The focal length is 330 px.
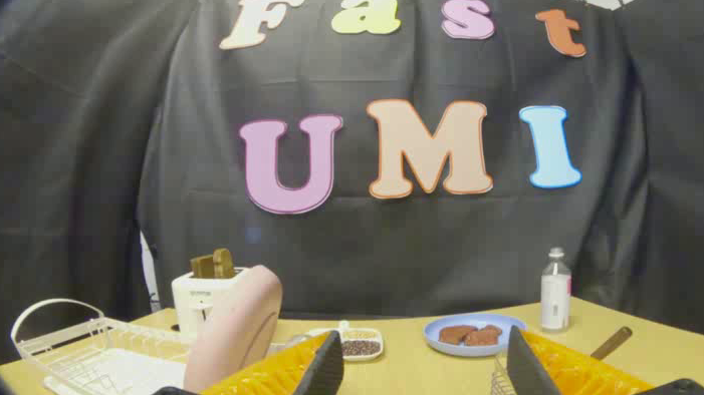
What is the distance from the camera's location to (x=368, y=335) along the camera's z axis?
0.632 m

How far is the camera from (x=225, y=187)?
92.9 cm

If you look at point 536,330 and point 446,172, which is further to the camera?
point 446,172

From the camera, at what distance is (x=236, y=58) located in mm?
968

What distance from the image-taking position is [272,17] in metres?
0.988

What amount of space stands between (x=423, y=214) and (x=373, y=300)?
0.323 metres

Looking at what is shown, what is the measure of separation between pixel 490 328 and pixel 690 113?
103.1 centimetres

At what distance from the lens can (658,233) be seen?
74.5 centimetres

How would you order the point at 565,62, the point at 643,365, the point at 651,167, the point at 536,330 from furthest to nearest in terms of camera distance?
the point at 565,62 > the point at 651,167 > the point at 536,330 > the point at 643,365

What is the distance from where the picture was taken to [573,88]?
0.927m

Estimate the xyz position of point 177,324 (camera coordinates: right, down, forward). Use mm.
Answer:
(-461, 346, 684)

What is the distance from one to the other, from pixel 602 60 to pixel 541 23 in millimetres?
300

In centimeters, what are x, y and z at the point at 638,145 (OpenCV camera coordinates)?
(99.7, -23.3, 83.0)

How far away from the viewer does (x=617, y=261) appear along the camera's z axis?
2.673ft

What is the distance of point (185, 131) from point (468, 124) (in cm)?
88.8

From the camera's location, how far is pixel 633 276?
0.795 meters

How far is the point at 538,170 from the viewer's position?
0.903 metres

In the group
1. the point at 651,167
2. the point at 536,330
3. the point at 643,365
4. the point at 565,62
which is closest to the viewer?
the point at 643,365

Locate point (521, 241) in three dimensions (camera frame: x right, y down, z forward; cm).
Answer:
(50.2, 15.0, 88.0)

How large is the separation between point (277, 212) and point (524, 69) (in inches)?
38.46

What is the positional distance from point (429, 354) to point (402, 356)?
50 millimetres

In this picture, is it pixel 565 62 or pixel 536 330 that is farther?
pixel 565 62
